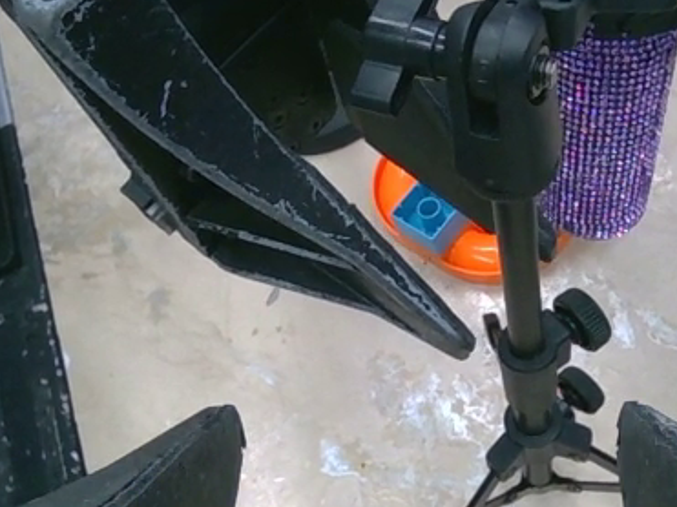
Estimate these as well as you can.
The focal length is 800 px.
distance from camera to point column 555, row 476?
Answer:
Roughly 37.5 centimeters
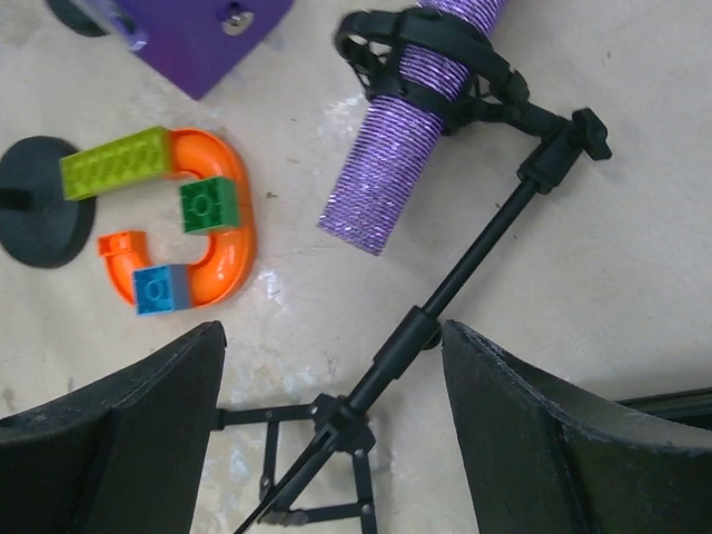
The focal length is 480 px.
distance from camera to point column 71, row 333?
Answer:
Roughly 39.0 centimeters
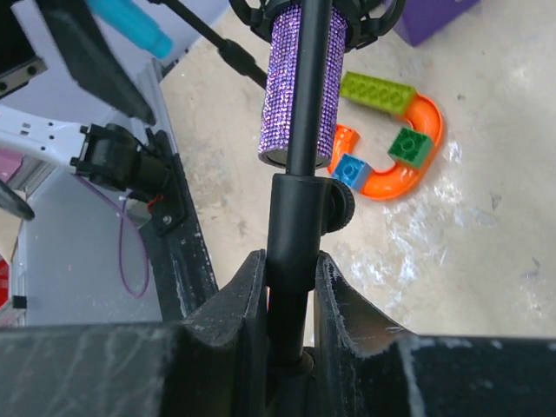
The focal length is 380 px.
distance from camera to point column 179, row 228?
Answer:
Roughly 60.3 centimeters
